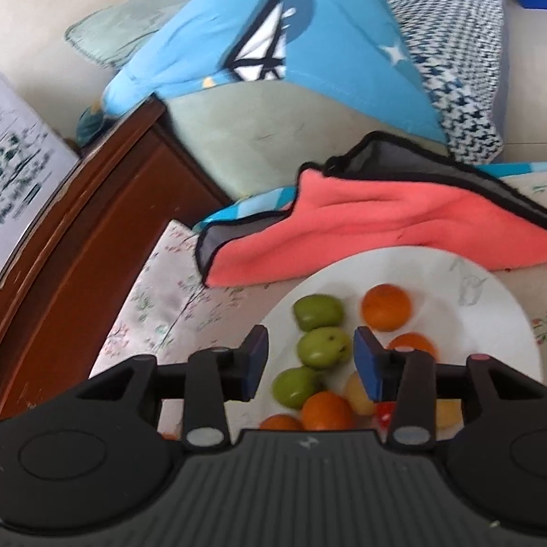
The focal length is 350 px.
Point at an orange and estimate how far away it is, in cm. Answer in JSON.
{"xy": [387, 305], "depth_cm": 20.4}
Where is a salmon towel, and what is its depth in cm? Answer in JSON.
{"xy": [389, 193], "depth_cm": 25.5}
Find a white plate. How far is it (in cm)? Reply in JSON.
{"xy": [465, 309], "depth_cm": 18.9}
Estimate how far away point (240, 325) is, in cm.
29.8
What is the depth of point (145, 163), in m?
0.397
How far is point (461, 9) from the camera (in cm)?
48.5
